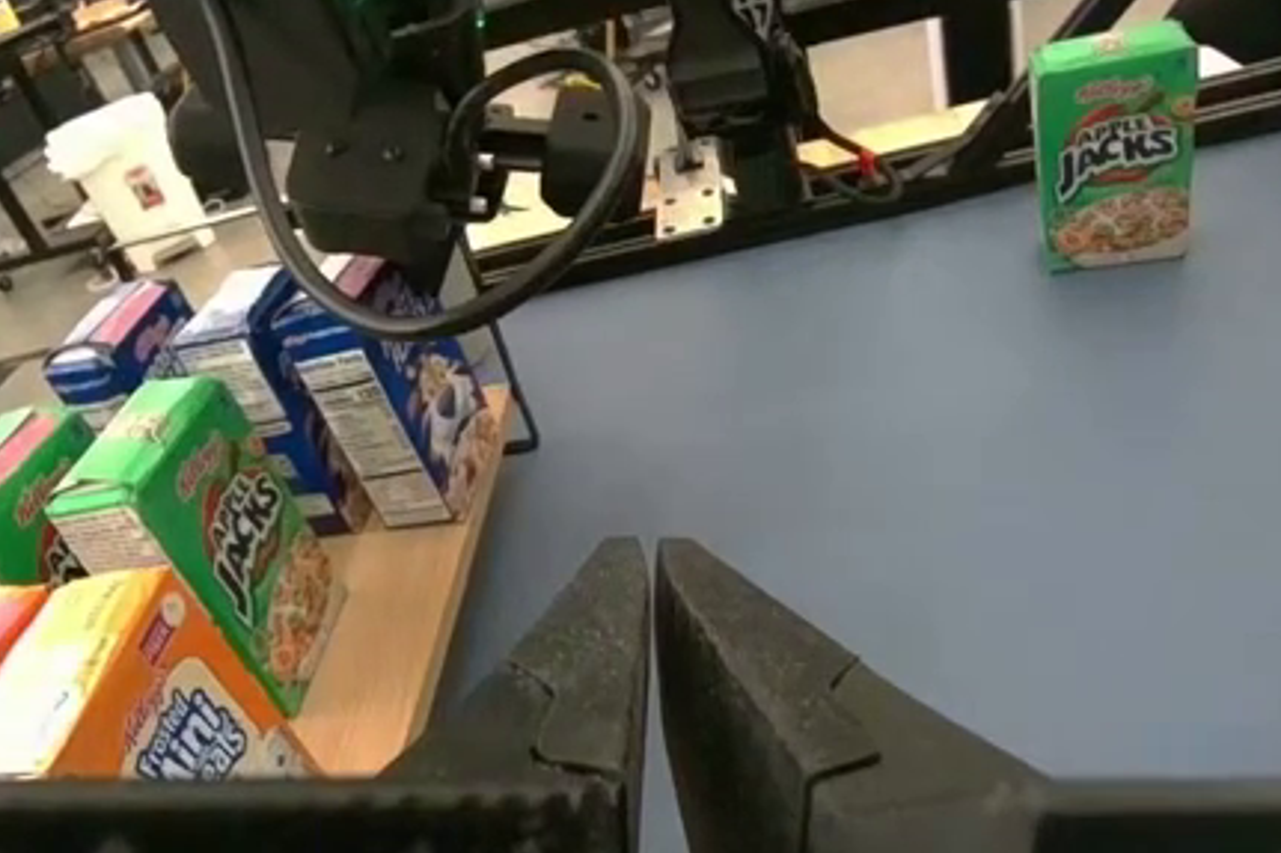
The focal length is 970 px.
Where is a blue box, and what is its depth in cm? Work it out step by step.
Position in the image: (114, 352)
Opposite edges: (60, 394), (186, 299)
Size in pixels = sqrt((186 - 60)^2 + (394 - 299)^2) = 158 px
Real size ≈ 7.8 cm
Depth = focal length * real size / size in pixels = 970 * 7.8 / 158 = 47.9 cm
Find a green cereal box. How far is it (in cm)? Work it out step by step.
Position in the image: (1119, 78)
Opposite edges: (1111, 34), (1127, 262)
Size in pixels = sqrt((1127 - 1111)^2 + (262 - 34)^2) = 229 px
Real size ≈ 12.5 cm
Depth = focal length * real size / size in pixels = 970 * 12.5 / 229 = 52.9 cm
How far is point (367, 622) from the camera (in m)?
0.417
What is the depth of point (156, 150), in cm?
350.8
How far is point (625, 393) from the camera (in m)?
0.585
